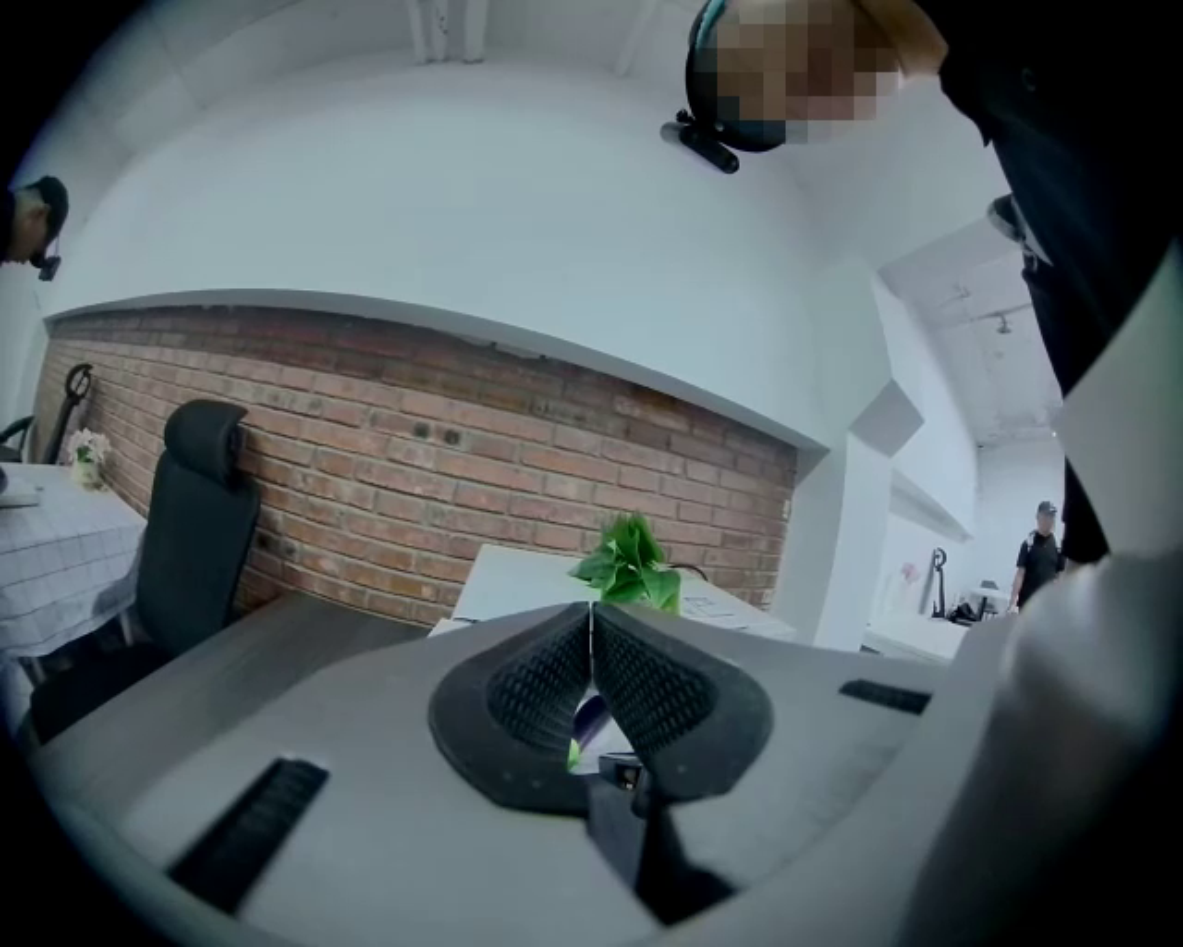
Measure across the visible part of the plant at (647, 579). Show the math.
Physical span ≈ 12.8 cm
Opposite edges: (602, 542), (677, 604)
Span in pixels = √((677 - 602)² + (604 - 542)²) = 97 px
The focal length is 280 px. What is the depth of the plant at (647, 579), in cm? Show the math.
Depth = focal length · physical span / span in pixels = 280 · 12.8 / 97 = 36.9 cm
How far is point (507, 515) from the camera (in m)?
0.605
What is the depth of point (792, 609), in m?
0.749
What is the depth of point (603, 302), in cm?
53.5
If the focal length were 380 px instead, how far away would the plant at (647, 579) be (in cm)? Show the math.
Depth = focal length · physical span / span in pixels = 380 · 12.8 / 97 = 50.1 cm
